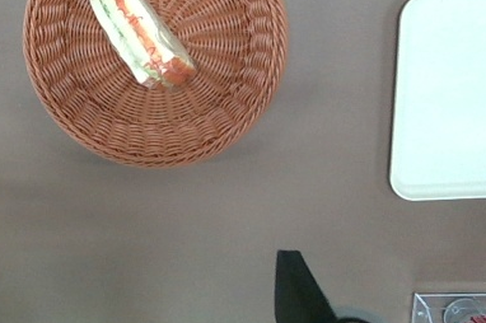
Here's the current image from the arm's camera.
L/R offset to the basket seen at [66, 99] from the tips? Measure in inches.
Approximately 4.3 inches left.

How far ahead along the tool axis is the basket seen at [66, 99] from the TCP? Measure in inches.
16.7 inches ahead.

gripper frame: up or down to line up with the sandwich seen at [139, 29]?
Shift up.

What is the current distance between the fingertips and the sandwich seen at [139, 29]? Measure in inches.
Close to 13.9 inches.

